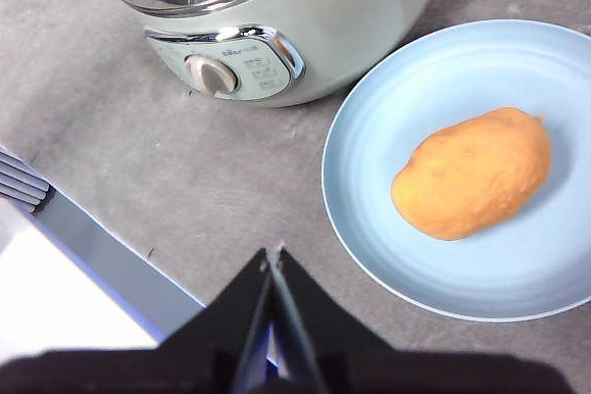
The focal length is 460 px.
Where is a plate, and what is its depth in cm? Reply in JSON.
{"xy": [524, 268], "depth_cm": 27.1}
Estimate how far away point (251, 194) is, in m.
0.378
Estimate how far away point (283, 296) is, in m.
0.103
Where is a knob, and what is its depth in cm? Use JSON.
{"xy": [210, 76], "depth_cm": 32.4}
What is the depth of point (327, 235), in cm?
33.6
